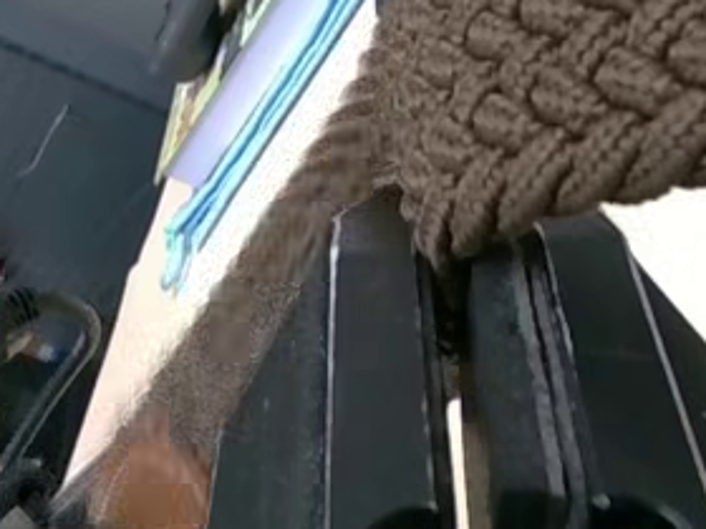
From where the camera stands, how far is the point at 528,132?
0.070 m

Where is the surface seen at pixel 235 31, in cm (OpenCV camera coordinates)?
(-8.2, -16.2, 67.3)

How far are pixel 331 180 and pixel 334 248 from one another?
31 mm

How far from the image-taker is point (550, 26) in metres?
0.069

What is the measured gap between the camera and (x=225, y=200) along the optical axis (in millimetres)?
678

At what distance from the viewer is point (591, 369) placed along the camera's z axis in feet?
0.212

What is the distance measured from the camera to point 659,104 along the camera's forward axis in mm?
65

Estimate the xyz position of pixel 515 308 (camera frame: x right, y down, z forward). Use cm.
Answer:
(1.2, 0.3, 7.1)

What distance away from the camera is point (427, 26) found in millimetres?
79

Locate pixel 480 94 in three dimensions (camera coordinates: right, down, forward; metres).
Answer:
(0.009, -0.013, 0.073)

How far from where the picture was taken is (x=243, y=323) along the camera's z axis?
5.20 inches

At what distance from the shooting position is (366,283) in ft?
0.236

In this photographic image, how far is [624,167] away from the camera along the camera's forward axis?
0.215ft

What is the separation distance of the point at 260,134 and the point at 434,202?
1.902ft
